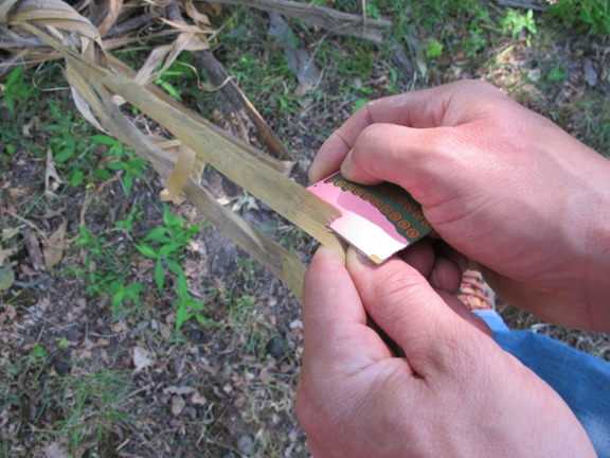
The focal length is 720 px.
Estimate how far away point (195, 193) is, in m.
0.402
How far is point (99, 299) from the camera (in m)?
0.475
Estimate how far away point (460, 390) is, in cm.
27.5
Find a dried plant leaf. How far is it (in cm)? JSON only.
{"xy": [190, 137], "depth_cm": 35.6}
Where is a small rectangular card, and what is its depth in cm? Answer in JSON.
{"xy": [373, 215], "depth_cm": 32.6}
